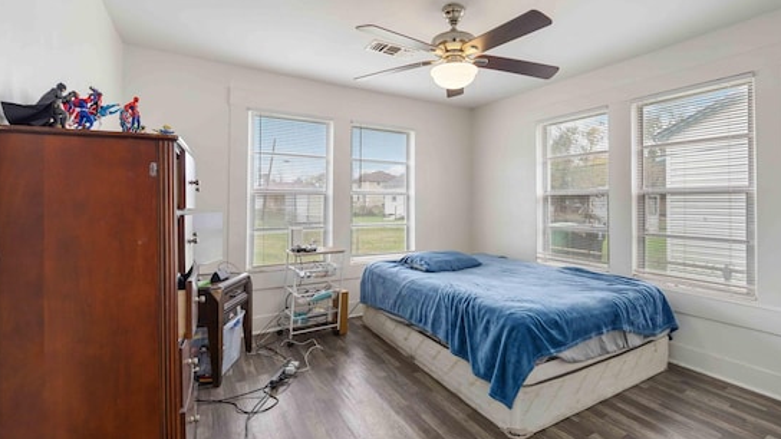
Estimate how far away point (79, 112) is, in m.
1.503
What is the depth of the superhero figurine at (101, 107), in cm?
157.8
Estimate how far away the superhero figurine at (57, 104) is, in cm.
138.5
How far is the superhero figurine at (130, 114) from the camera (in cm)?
161.3
